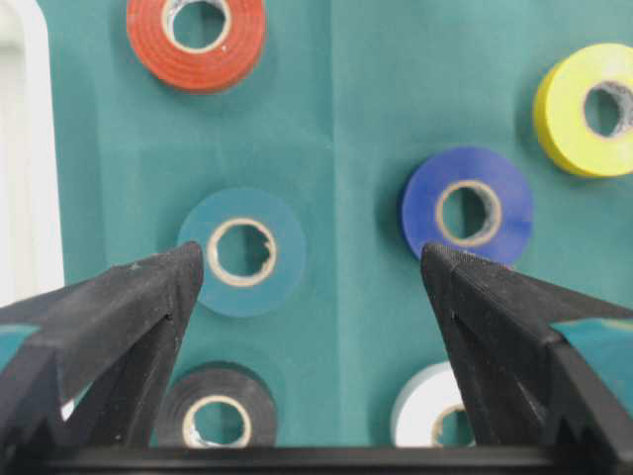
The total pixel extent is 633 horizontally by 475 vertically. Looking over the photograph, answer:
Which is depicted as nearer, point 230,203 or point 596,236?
point 230,203

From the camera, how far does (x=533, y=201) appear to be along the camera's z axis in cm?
36.0

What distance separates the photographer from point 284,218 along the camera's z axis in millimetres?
354

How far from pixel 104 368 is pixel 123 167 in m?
0.270

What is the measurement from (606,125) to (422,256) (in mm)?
269

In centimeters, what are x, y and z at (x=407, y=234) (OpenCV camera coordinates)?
(5.7, 0.1, 35.5)

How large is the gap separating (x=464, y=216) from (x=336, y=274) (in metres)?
0.084

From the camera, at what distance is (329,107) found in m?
0.369

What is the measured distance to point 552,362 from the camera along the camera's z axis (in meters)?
0.091

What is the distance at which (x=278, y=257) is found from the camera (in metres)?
0.352

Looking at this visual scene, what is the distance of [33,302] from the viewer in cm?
11.3

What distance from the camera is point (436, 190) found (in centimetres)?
35.6

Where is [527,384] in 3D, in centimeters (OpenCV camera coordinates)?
(3.5, 2.4, 10.1)

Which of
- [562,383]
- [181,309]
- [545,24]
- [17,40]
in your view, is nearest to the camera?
[562,383]

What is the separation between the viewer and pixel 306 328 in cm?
37.1

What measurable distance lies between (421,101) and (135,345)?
0.277 m

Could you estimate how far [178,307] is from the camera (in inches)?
5.86

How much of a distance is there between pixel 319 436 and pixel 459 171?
6.91 inches

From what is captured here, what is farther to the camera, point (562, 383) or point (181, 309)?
point (181, 309)

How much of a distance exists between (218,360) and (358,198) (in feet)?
0.414

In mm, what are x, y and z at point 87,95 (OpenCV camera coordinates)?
(-126, -79, 360)

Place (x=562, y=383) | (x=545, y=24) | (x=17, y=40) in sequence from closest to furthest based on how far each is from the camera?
(x=562, y=383) → (x=17, y=40) → (x=545, y=24)
